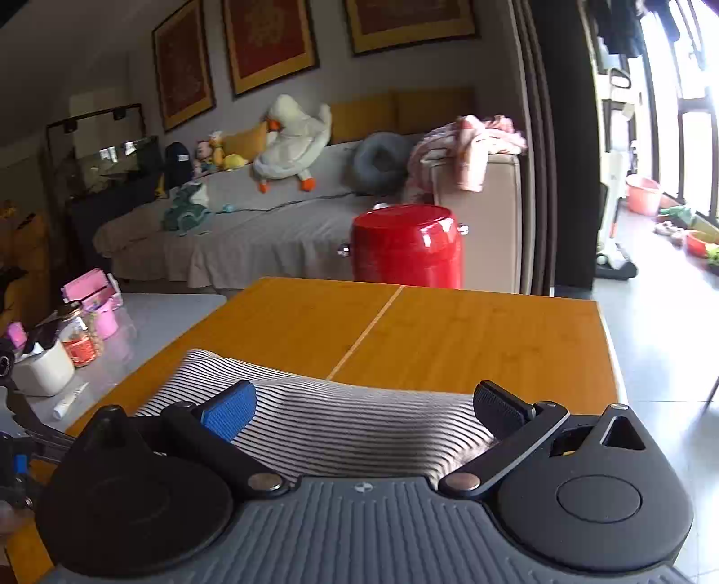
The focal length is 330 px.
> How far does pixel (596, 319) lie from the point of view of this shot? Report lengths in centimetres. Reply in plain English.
Pixel (596, 319) lies at roughly 31.3 cm from the camera.
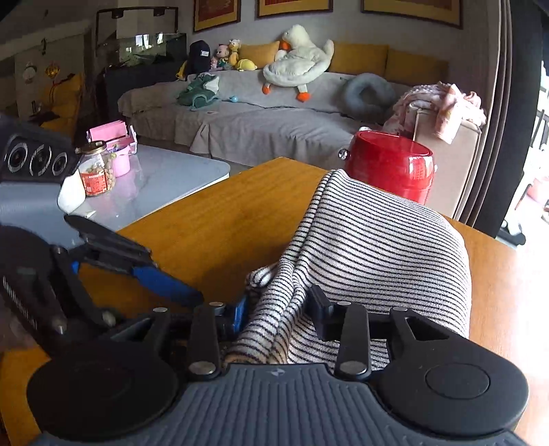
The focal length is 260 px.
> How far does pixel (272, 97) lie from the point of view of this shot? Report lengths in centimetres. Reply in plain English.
Pixel (272, 97) lies at roughly 163.3 cm from the camera.
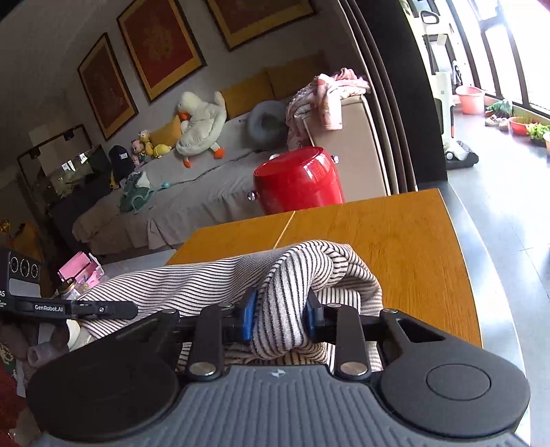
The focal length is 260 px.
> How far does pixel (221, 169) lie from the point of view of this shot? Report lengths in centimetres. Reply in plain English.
Pixel (221, 169) lies at roughly 149.3 cm from the camera.
